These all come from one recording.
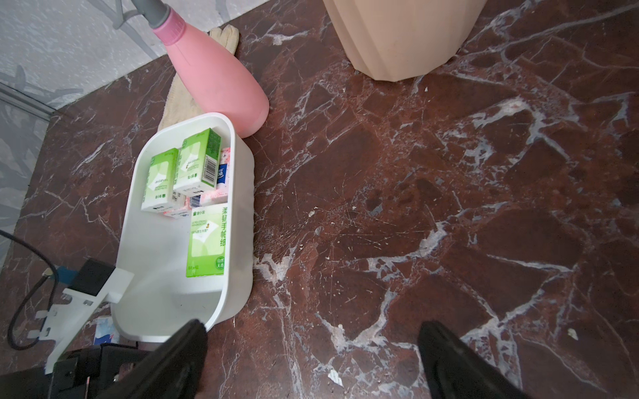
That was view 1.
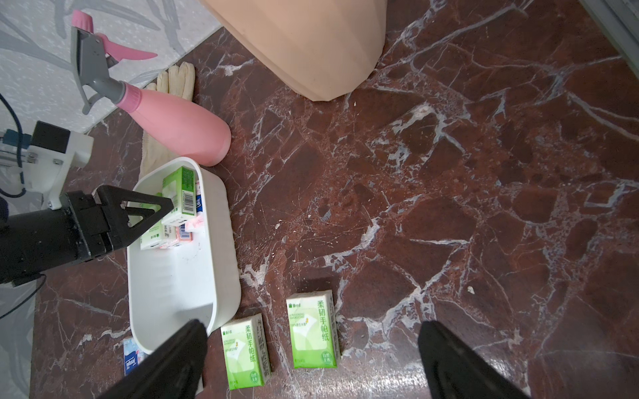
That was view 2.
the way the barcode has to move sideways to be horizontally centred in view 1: right.
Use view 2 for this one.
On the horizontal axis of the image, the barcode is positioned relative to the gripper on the left.
